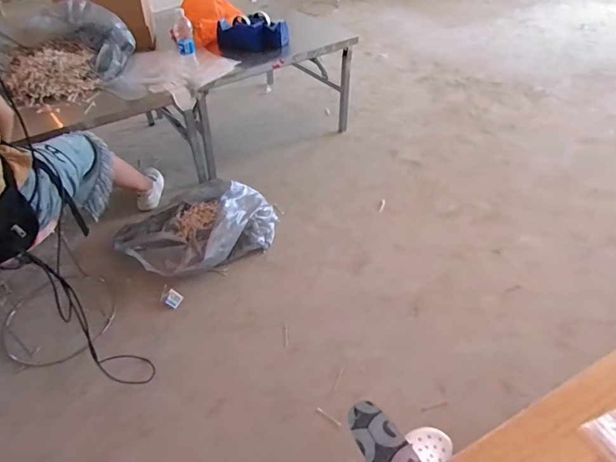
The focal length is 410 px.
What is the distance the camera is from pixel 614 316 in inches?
52.67

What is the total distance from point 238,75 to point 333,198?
24.01 inches

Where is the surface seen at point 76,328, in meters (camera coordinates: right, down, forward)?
(-0.744, 0.313, 1.258)

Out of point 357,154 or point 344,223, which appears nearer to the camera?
point 344,223

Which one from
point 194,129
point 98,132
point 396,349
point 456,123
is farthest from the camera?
point 456,123

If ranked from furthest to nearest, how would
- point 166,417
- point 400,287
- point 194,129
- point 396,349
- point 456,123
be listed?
1. point 456,123
2. point 194,129
3. point 400,287
4. point 396,349
5. point 166,417

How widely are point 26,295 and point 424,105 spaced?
2.063 metres

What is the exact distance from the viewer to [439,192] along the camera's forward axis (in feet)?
5.792

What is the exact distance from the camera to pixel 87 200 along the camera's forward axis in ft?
4.051

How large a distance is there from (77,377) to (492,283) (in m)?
1.309

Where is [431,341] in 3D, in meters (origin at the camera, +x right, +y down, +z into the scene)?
(0.362, 0.327, 1.251)

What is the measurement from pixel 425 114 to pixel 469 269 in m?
1.102

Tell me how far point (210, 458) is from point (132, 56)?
1.438 m

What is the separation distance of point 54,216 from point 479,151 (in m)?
1.747

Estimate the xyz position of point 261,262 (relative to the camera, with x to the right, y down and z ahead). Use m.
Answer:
(-0.168, 0.111, 1.437)

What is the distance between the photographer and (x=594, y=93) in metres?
2.272

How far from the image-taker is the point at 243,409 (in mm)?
1070

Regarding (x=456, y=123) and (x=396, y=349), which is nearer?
(x=396, y=349)

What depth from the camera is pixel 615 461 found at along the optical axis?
549mm

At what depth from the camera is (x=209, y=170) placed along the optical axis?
1716 millimetres

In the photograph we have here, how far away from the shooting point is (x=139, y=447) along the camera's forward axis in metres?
0.984

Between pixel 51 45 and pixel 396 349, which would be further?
pixel 51 45

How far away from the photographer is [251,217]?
4.785 ft
